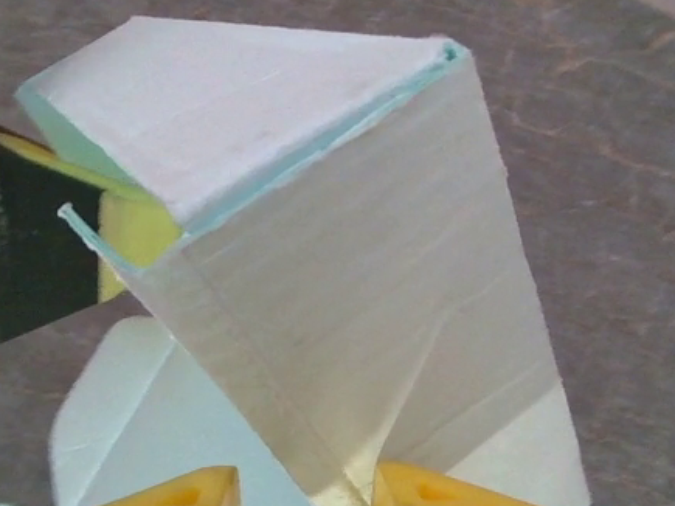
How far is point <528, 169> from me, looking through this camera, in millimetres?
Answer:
Looks like 384 mm.
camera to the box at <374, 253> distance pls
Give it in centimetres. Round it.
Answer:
I'd estimate 9 cm.
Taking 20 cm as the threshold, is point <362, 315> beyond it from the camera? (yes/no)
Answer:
no
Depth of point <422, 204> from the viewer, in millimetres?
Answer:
About 87 mm.
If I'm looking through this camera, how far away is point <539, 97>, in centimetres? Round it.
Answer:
Around 41 cm.
